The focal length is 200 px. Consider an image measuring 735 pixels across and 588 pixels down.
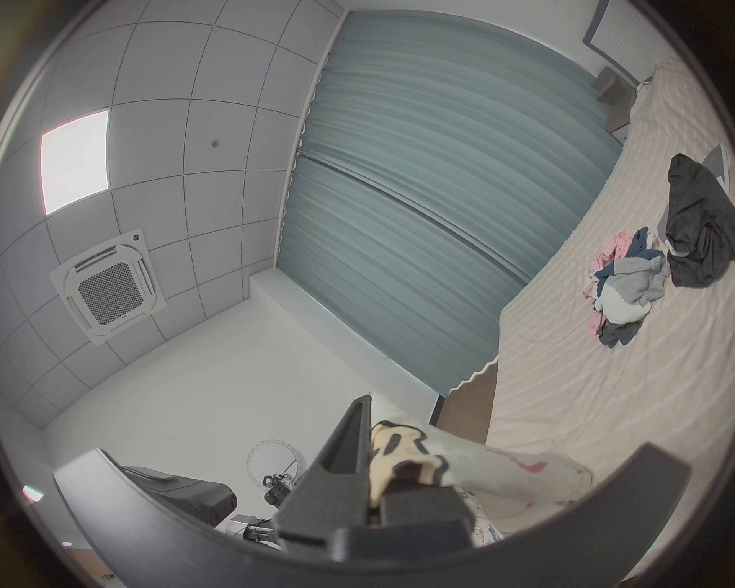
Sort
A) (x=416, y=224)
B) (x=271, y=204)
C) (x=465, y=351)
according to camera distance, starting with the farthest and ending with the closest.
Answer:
(x=271, y=204)
(x=465, y=351)
(x=416, y=224)

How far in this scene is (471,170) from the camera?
119.9 cm

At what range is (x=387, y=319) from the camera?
7.047ft

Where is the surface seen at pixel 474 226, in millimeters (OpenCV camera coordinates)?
(816, -512, 1348)

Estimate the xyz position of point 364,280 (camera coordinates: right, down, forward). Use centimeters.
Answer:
(-2.9, -13.7, 211.4)

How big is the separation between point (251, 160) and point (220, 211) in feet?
1.946

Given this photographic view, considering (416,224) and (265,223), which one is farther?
(265,223)

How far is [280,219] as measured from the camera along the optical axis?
2370mm

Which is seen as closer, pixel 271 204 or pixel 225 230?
pixel 225 230

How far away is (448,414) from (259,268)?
3.033 metres

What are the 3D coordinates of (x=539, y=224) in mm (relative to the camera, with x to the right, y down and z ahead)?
(1230, -493, 1092)

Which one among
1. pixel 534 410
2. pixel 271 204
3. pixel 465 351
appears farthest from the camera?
pixel 271 204

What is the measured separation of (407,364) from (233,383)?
198.8 centimetres

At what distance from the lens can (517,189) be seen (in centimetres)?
108.5

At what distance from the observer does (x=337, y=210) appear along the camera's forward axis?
1931 mm

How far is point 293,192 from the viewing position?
7.016 feet

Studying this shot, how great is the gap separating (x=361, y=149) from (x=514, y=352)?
1902 millimetres

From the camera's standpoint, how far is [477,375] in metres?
1.869

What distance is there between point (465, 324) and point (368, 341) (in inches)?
46.10

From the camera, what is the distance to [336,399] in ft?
6.841

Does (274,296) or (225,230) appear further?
(274,296)

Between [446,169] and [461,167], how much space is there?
114 millimetres

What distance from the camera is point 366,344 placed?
2.390 metres
